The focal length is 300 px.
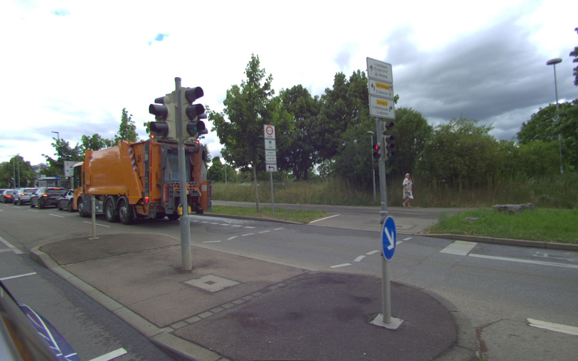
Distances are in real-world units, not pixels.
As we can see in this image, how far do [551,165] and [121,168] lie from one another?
1969cm

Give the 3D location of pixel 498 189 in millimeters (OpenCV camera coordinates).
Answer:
(10380, 447, 14603)

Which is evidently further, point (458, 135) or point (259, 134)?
point (458, 135)

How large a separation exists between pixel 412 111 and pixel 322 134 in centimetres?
738

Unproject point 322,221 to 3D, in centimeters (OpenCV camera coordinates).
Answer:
(146, 156, 1153)

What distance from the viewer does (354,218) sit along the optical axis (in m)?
11.9

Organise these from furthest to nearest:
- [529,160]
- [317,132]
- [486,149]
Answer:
1. [317,132]
2. [529,160]
3. [486,149]

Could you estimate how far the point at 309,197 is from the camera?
63.4 ft

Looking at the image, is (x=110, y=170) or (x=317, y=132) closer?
(x=110, y=170)

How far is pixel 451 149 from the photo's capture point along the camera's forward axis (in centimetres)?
1524

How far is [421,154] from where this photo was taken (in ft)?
55.4

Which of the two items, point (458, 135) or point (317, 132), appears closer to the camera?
point (458, 135)

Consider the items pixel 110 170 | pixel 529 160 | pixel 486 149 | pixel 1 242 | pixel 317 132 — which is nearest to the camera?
pixel 1 242

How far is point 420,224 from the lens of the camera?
9.85 m

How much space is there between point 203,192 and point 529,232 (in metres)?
10.2

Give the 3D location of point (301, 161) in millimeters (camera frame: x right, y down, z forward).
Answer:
(1681, -1749, 29580)

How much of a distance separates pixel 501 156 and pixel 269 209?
11930 mm

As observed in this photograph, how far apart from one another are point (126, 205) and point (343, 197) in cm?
1177

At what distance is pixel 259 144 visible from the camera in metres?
14.3

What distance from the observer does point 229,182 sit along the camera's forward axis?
28974mm

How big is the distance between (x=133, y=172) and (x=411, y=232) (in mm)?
10035

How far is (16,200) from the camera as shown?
1123 inches

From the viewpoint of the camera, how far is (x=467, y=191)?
48.7 feet
